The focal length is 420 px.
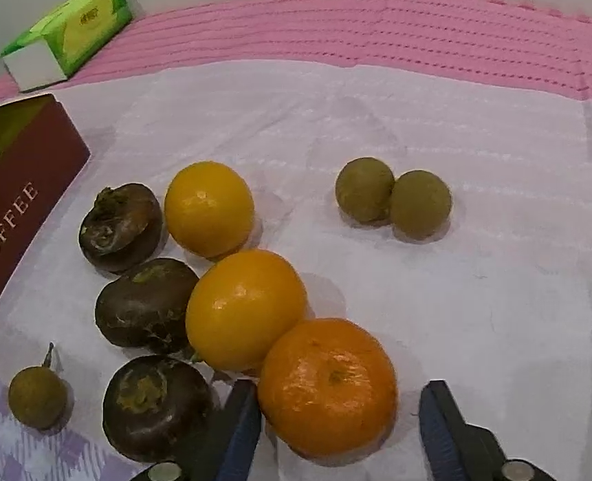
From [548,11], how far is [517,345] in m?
0.305

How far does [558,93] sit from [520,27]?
9.4 cm

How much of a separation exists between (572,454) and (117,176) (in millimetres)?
252

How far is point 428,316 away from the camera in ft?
0.454

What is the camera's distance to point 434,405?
9.8cm

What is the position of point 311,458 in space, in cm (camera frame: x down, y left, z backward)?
(6.6, -0.4, -11.7)

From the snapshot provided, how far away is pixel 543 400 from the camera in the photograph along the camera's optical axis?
0.110 m

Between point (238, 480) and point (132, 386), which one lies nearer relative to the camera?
point (238, 480)

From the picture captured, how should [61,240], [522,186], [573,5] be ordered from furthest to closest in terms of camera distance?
[573,5] → [61,240] → [522,186]

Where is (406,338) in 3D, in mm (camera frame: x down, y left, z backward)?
(32, -37, -135)

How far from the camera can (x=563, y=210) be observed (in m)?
0.152

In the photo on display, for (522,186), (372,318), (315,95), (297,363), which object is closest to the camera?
(297,363)

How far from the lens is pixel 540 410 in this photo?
10.8 centimetres

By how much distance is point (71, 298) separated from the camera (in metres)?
0.181

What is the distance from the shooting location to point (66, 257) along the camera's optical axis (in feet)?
0.655

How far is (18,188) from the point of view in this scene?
0.206 metres

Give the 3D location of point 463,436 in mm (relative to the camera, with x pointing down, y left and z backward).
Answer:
(44, -37, -82)

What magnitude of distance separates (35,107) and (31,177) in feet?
0.210

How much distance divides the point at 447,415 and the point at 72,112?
13.95 inches

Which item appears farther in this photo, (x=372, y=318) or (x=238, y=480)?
(x=372, y=318)

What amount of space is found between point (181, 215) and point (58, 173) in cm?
13.5

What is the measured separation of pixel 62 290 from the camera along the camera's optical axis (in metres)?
0.186

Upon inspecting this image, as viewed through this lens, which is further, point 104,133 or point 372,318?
point 104,133
